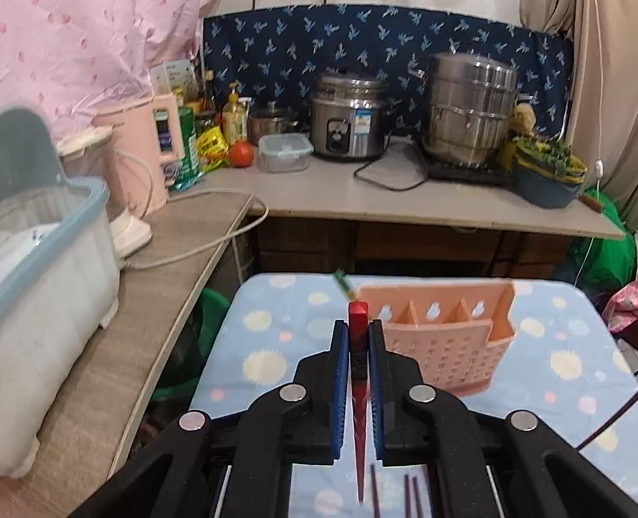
* **counter (x, y):** (x=410, y=202)
* **camera-to-spot at pixel (x=98, y=397) distance:** 12 inches
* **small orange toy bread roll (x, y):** not in the image
* **distance camera to the spot at pixel (x=172, y=153):** 26 inches
